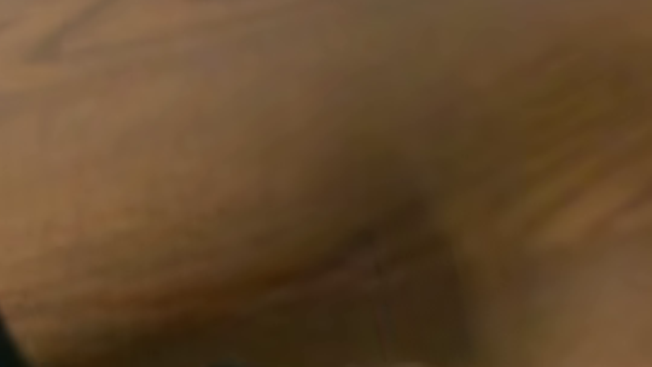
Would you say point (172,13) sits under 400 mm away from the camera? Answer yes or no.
no
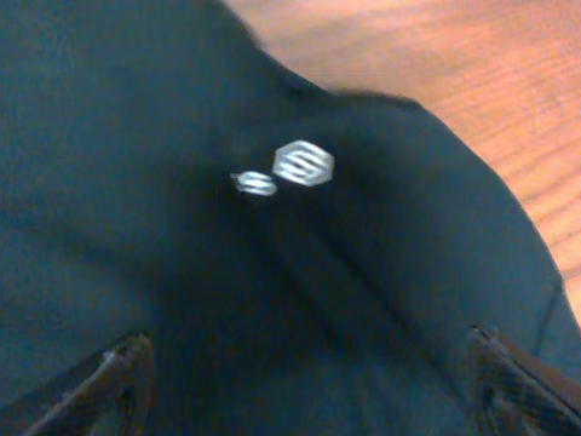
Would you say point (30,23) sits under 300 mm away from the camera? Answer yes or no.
yes
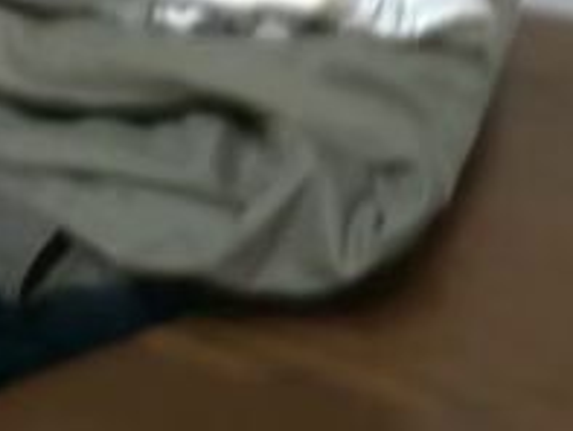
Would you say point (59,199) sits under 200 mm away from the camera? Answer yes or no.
no
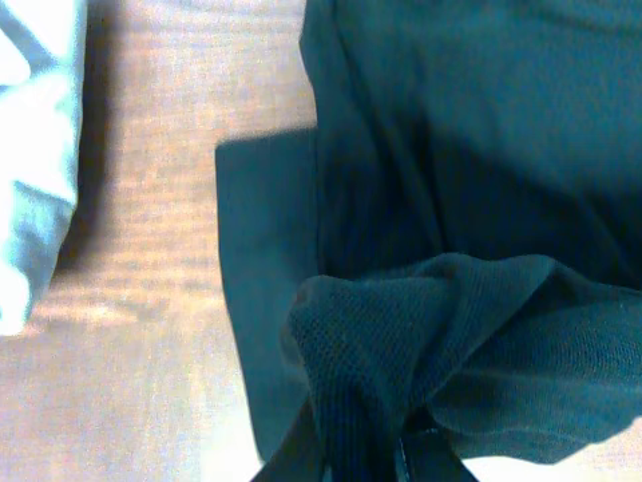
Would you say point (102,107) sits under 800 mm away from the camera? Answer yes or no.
yes
